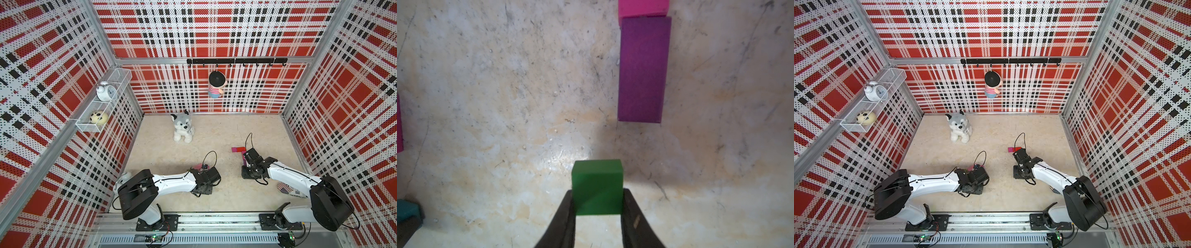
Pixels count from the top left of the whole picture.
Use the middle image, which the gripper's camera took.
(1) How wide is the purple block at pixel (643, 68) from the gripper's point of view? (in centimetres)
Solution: 2.9 cm.
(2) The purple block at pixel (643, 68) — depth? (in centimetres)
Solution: 8.9 cm.
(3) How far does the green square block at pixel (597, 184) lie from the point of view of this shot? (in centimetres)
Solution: 8.4 cm.
